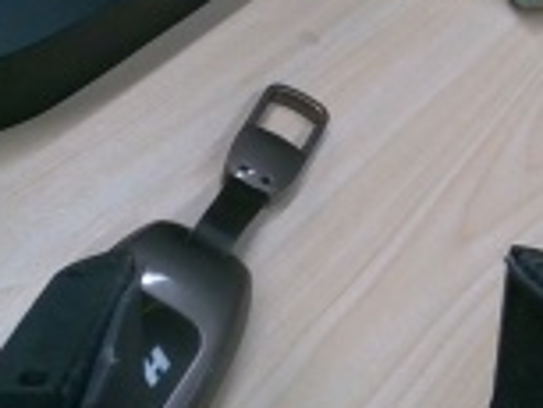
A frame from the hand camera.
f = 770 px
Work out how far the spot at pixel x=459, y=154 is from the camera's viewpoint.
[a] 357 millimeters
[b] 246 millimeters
[b] 246 millimeters
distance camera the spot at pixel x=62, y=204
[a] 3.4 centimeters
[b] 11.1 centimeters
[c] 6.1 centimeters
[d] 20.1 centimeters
[d] 20.1 centimeters
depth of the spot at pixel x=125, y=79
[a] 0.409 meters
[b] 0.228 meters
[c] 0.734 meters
[b] 0.228 meters
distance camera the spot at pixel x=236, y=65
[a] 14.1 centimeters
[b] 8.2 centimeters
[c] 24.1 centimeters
[c] 24.1 centimeters
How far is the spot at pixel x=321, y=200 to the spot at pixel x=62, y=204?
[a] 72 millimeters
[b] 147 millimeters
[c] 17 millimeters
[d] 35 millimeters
[a] 72 millimeters
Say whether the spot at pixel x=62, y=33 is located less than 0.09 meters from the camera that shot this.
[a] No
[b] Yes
[a] No
